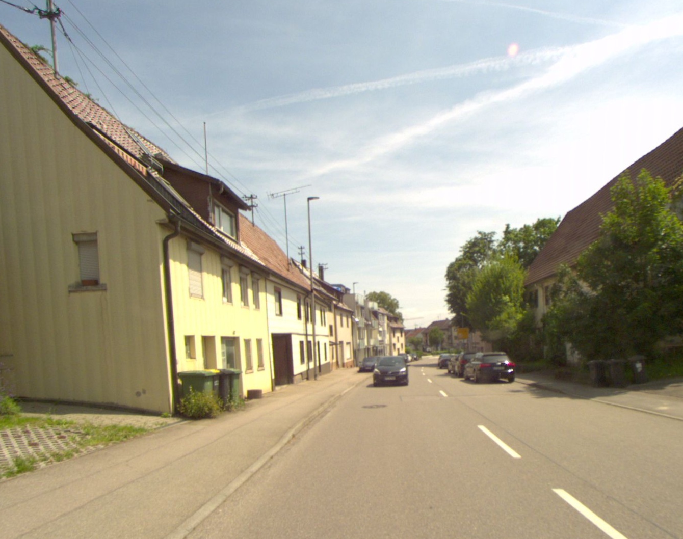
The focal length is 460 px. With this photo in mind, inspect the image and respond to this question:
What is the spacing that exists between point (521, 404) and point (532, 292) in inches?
748

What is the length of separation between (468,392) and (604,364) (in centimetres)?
518

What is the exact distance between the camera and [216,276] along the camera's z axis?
13792 millimetres

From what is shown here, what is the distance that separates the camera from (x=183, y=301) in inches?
449

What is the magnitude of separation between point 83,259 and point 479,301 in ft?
84.6

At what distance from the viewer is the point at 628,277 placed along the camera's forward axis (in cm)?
1520

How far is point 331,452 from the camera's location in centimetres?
762

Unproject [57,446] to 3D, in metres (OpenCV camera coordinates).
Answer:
(-4.53, 2.85, 7.39)

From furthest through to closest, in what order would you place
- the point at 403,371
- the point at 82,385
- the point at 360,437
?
the point at 403,371 > the point at 82,385 > the point at 360,437

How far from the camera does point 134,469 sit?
20.2ft

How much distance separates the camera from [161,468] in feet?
20.7

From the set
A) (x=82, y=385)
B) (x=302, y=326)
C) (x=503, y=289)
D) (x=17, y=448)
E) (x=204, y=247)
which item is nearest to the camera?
(x=17, y=448)

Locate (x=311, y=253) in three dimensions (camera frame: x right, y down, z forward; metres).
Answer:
(-1.54, -0.70, 26.27)

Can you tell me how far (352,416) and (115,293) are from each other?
656 centimetres

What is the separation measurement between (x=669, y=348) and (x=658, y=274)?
129 inches

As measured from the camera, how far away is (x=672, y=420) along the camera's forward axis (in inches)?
359

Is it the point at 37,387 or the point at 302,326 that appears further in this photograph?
the point at 302,326

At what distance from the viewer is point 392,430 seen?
9.47m

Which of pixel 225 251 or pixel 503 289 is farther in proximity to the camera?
pixel 503 289

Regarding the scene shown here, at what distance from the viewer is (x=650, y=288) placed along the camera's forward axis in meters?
16.2

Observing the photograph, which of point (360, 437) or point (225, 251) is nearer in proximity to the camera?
point (360, 437)

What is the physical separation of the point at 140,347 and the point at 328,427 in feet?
14.6

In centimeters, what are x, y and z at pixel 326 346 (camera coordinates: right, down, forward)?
(-97, 553, 3271)
